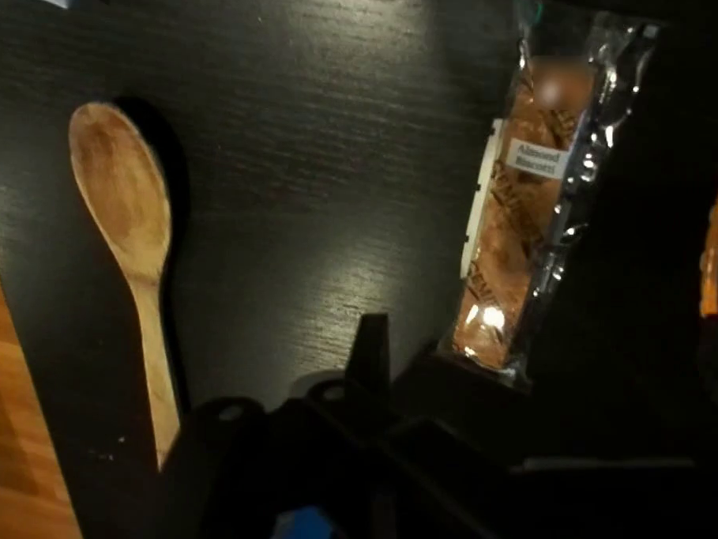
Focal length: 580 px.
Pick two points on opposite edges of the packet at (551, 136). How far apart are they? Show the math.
Real size ≈ 14.6 cm
Opposite edges: (488, 369), (586, 10)
Apparent size = √((586 − 488)² + (369 − 10)²) = 372 px
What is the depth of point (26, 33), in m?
0.245
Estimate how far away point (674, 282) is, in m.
0.237
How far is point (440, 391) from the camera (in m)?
0.293
